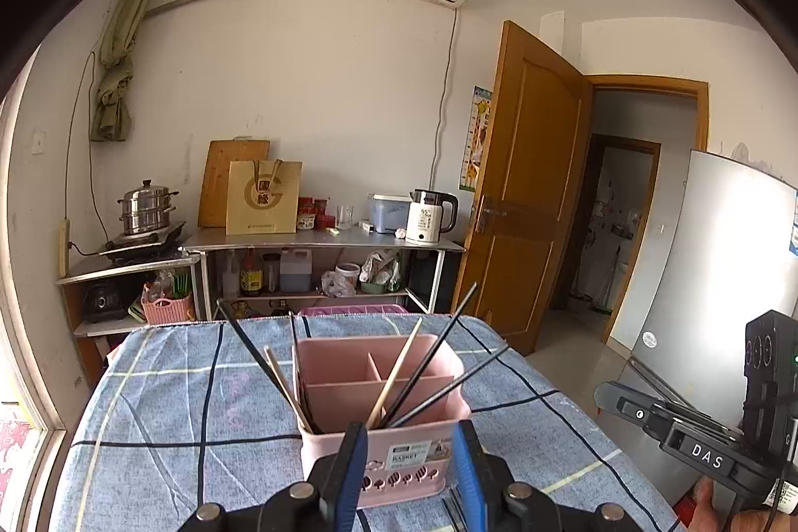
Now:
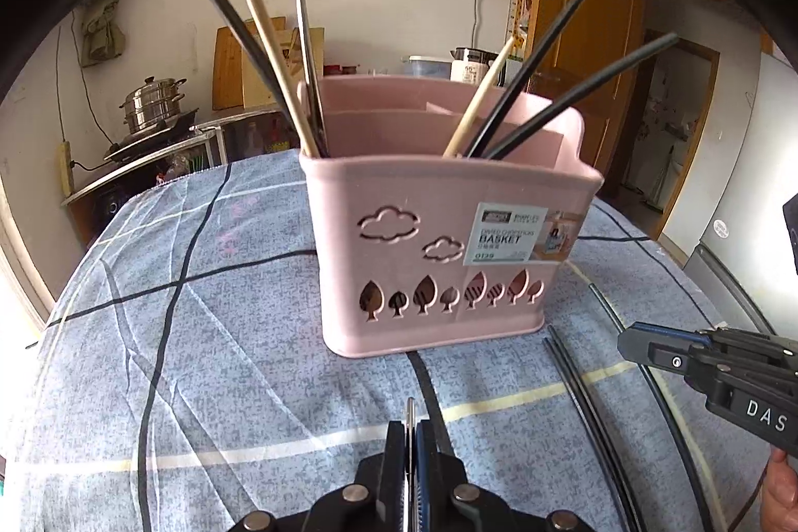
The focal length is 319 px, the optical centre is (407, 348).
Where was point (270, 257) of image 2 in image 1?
[267, 437]
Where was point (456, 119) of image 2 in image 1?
[382, 384]
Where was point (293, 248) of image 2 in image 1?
[281, 432]
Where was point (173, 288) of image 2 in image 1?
[197, 448]
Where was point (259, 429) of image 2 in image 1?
out of view
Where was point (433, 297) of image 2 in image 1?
[369, 484]
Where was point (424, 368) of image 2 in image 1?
[366, 520]
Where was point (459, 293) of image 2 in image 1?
[384, 481]
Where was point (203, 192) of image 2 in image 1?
[202, 351]
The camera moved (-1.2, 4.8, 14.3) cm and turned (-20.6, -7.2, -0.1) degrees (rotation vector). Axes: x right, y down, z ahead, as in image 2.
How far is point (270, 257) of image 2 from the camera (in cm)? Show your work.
Match in image 1: (267, 437)
Lens distortion: too large to triangulate
Depth by eye ≈ 23.1 cm
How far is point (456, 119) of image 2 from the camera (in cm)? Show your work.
Match in image 1: (382, 384)
Lens distortion: too large to triangulate
Depth by eye ≈ 13.0 cm
